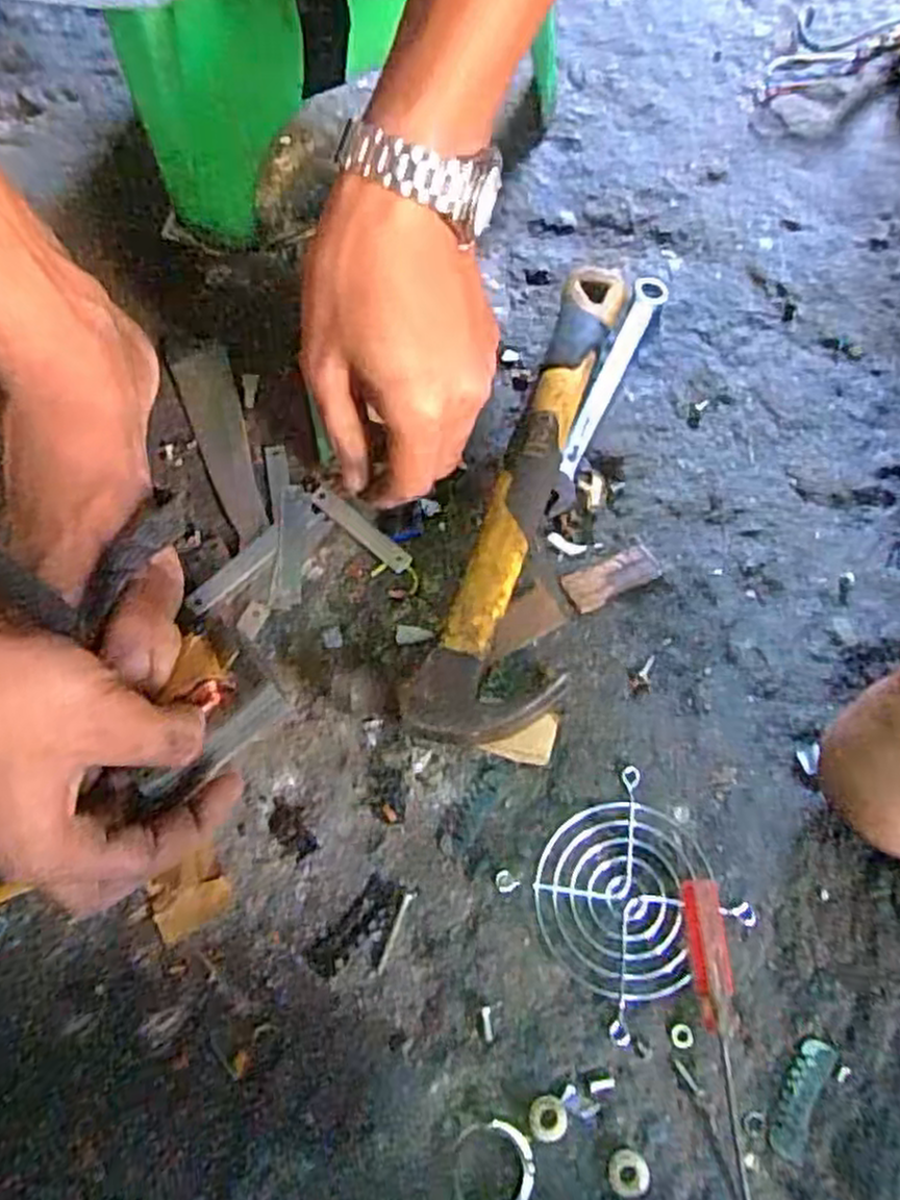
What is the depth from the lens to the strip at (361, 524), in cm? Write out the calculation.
Opposite edges: (314, 489), (409, 570)
Actual size across the view ≈ 6.4 cm
Size in the image = √((409 - 314)² + (570 - 489)²) = 125 px
Focal length ≈ 790 px
Depth = focal length × actual size / size in the image = 790 × 6.4 / 125 = 40.4 cm
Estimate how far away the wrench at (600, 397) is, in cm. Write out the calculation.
Opposite edges: (656, 278), (551, 519)
Actual size across the view ≈ 14.5 cm
Size in the image = √((656 - 551)² + (519 - 278)²) = 263 px
Depth = focal length × actual size / size in the image = 790 × 14.5 / 263 = 43.6 cm
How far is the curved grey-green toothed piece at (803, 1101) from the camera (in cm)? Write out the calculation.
Opposite edges: (821, 1039), (779, 1157)
Actual size across the view ≈ 4.8 cm
Size in the image = √((821 - 779)² + (1157 - 1039)²) = 125 px
Depth = focal length × actual size / size in the image = 790 × 4.8 / 125 = 30.3 cm
